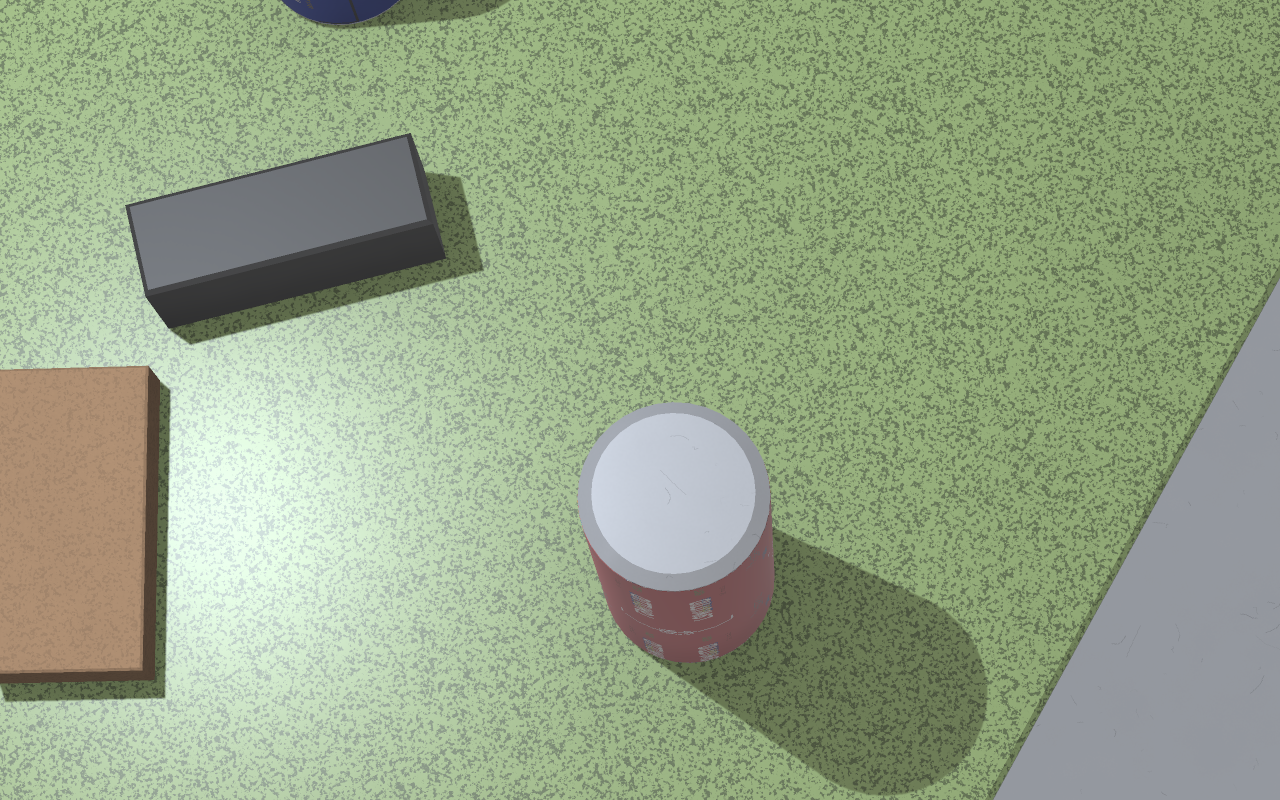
depth to the block at pixel <285, 231> (inches)	40.8
3D distance between the spot at pixel <901, 586> and the block at pixel <285, 231> (inches)	8.7
lens-to-can at pixel <680, 530> distance (inches)	36.0
